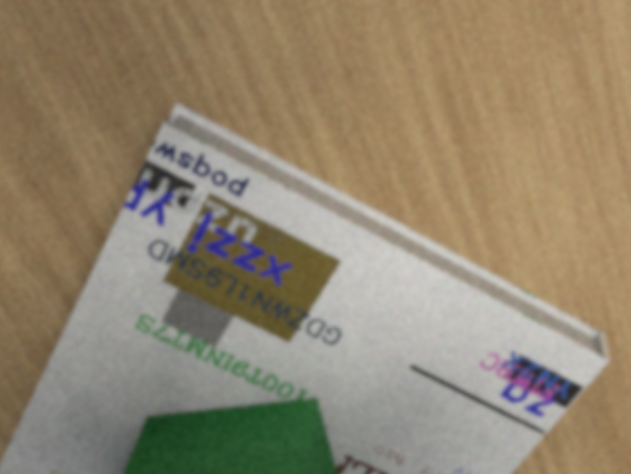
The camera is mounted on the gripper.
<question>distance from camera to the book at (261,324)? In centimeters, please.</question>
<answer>24.6 centimeters</answer>
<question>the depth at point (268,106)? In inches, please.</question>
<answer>9.2 inches</answer>
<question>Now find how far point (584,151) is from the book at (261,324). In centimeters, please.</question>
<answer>8.8 centimeters</answer>
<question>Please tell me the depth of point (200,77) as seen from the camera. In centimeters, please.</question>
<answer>23.2 centimeters</answer>
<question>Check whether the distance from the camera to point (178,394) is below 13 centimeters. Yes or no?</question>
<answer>no</answer>
